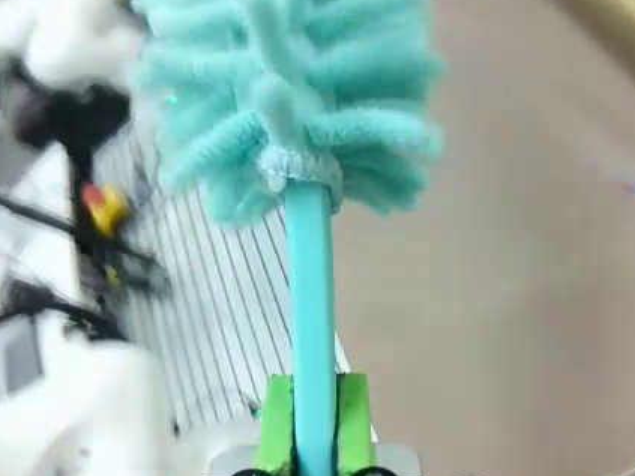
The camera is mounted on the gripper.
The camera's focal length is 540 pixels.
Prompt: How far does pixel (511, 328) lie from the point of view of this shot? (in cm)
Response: Roughly 52.0 centimeters from the viewpoint.

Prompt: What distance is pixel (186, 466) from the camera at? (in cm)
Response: That's 49.4 centimeters.

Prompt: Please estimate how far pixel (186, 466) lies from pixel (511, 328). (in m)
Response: Straight line: 0.353 meters.

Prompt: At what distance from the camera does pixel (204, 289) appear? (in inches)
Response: Estimated at 37.3 inches.

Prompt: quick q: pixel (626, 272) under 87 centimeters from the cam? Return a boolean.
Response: true

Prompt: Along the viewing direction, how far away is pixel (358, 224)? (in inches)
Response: Roughly 26.0 inches.

